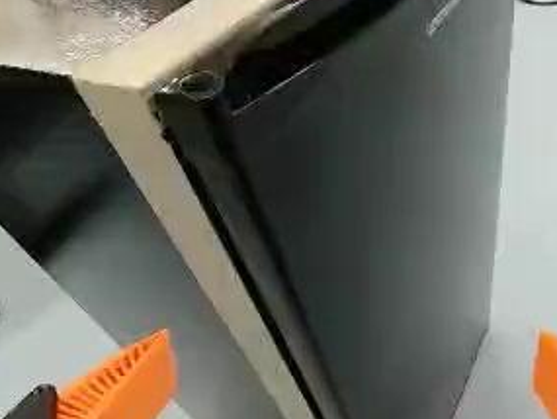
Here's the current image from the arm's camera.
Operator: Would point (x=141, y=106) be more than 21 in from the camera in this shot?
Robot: No
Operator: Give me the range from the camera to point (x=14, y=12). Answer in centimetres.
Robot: 34
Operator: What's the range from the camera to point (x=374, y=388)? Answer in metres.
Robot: 0.43
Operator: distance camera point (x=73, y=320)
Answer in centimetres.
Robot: 124
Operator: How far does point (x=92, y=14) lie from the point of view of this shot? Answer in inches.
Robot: 12
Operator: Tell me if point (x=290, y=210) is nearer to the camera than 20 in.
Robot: Yes
